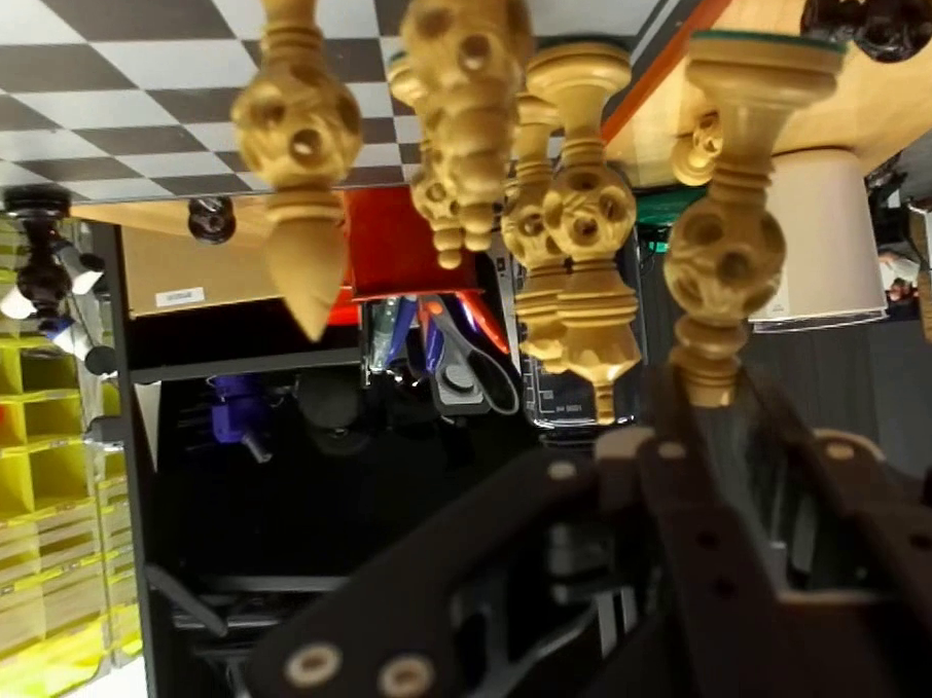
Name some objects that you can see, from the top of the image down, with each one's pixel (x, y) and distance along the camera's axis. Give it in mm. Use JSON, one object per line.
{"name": "dark brown chess piece", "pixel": [38, 211], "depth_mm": 365}
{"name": "dark brown chess piece", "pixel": [212, 220], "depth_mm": 470}
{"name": "red box", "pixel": [393, 253], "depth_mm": 462}
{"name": "cardboard box", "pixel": [165, 272], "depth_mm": 1360}

